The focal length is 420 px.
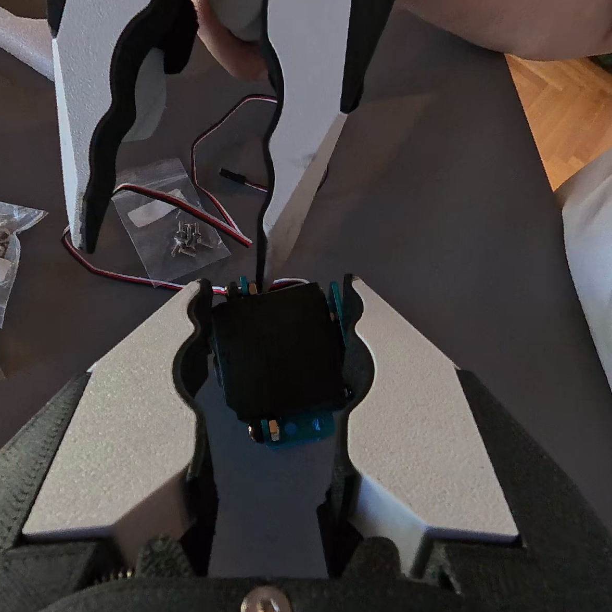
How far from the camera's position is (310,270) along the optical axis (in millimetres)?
218

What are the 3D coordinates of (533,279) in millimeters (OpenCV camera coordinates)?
(127, -14, 247)

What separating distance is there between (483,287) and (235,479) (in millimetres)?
165

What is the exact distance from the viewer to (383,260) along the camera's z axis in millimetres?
230

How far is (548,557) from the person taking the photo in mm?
60

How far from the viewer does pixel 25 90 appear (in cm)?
21.9

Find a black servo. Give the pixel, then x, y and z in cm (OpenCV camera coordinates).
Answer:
(277, 356), at (-1.0, 1.7, 13.6)

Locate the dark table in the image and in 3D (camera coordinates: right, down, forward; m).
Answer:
(402, 199), at (0.054, -0.061, 0.248)

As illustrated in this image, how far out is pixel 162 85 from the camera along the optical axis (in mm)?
173

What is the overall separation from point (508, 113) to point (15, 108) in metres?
0.299

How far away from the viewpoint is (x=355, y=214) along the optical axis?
237 millimetres

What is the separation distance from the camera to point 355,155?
253 millimetres

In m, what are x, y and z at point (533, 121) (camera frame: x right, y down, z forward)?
(0.992, -0.808, 1.951)

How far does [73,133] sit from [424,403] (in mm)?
131

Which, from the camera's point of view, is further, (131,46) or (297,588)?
(131,46)

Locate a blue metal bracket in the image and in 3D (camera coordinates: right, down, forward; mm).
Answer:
(298, 429), at (-3, 41, 138)

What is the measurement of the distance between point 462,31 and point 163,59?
21.9 centimetres

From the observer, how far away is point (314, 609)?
0.161 feet
